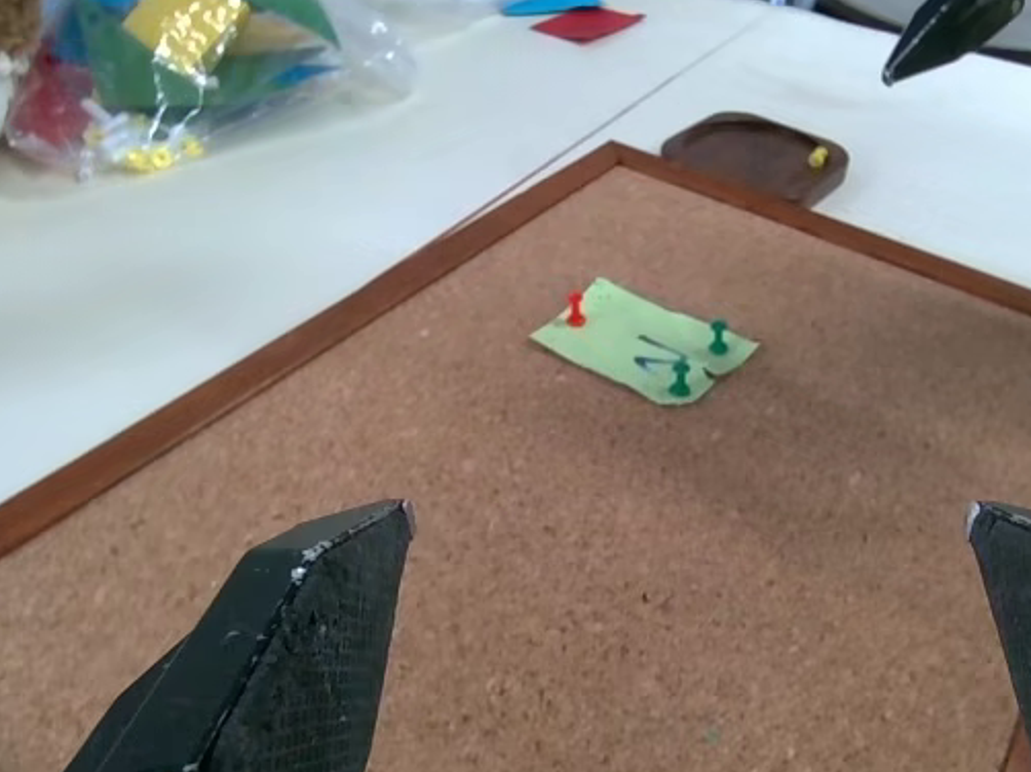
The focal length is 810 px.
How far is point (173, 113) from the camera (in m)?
0.402
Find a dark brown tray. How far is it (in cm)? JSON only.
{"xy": [758, 152], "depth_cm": 44.5}
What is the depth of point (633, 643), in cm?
22.4
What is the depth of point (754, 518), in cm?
25.9
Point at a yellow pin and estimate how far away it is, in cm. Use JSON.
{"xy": [818, 159], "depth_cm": 43.5}
